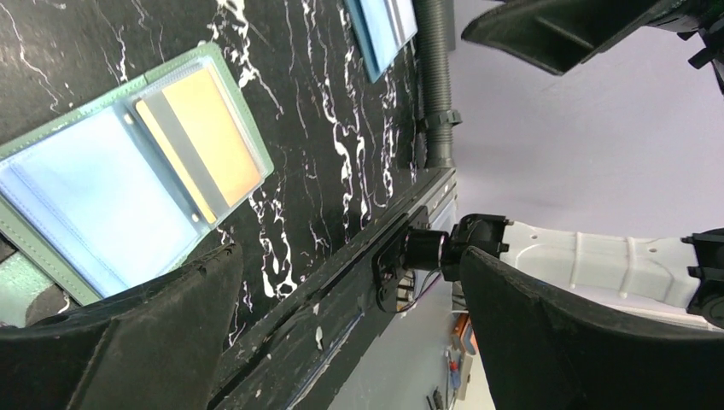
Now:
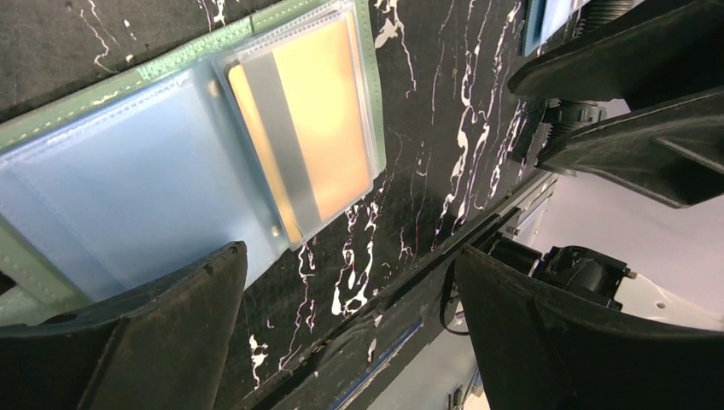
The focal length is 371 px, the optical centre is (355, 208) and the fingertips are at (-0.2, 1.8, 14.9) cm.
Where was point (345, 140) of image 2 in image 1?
[231, 147]
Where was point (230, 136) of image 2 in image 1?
[147, 149]
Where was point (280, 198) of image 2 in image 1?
[193, 191]
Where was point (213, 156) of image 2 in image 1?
[139, 164]
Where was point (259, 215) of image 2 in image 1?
[181, 206]
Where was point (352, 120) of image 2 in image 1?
[233, 135]
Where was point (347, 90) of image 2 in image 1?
[224, 114]
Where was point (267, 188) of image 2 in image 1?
[182, 185]
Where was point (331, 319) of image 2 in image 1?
[267, 300]
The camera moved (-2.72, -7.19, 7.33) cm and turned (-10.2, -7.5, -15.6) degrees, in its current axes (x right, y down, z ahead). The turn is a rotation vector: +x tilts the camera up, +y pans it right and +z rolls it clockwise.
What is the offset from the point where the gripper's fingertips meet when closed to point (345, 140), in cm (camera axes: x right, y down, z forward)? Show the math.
Same point in image 1: (231, 147)
Lens distortion: small
Without the rotation = (231, 147) rotated by (10.2, 7.5, 15.6) degrees = (308, 54)
Disparity in y = 54 − 140 = -86 px
Pixels from centre = 54 − 208 = -154 px
Depth = (focal length × move down − pixels from centre × move ahead) ÷ disparity = (371 × (-7.19) − (-154) × 7.33) ÷ (-86) = (-2667.49 − (-1128.82)) ÷ (-86) = -1538.67 ÷ (-86) = 17.9 cm
Right of the camera = (x − centre x) × depth ÷ focal length = (345 − 355) × 17.9 ÷ 371 = -0.5 cm
Down from the camera = (y − centre y) × depth ÷ focal length = (140 − 208) × 17.9 ÷ 371 = -3.3 cm
From the fingertips = (right, down, depth) − fingertips = (-0.5, -3.3, 17.9) − (-0.2, 1.8, 14.9) = (-0.3, -5.1, 3.0) cm
Would the fingertips close on that exact spot? no
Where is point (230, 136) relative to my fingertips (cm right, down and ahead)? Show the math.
Same point in image 1: (147, 149)
Lens distortion: small
Without the rotation = (147, 149) rotated by (10.2, 7.5, 15.6) degrees = (228, 37)
Disparity in y = 37 − 136 = -99 px
Pixels from centre = 37 − 208 = -171 px
Depth = (focal length × move down − pixels from centre × move ahead) ÷ disparity = (371 × (-7.19) − (-171) × 7.33) ÷ (-99) = (-2667.49 − (-1253.43)) ÷ (-99) = -1414.06 ÷ (-99) = 14.3 cm
Right of the camera = (x − centre x) × depth ÷ focal length = (230 − 355) × 14.3 ÷ 371 = -4.8 cm
Down from the camera = (y − centre y) × depth ÷ focal length = (136 − 208) × 14.3 ÷ 371 = -2.8 cm
From the fingertips = (right, down, depth) − fingertips = (-4.8, -2.8, 14.3) − (-0.2, 1.8, 14.9) = (-4.6, -4.6, -0.6) cm
Would the fingertips close on that exact spot? no
